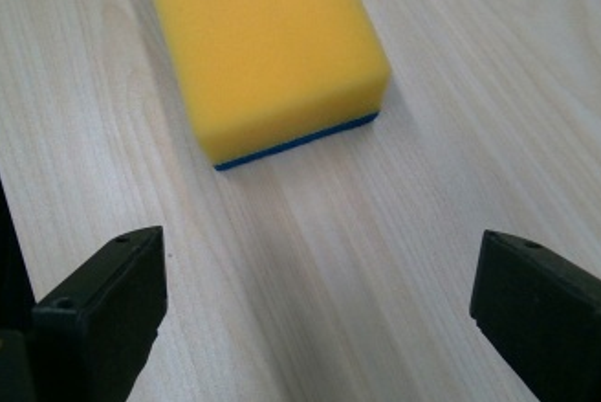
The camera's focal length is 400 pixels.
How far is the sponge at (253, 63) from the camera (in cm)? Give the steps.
True size ≈ 6.8 cm
Endpoints: (181, 86), (372, 27)
Size in pixels = √((372 − 181)² + (86 − 27)²) = 200 px
Distance = focal length × true size ÷ size in pixels = 400 × 6.8 ÷ 200 = 13.6 cm
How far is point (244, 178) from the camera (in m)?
0.161
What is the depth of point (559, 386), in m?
0.067
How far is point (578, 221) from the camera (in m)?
0.149
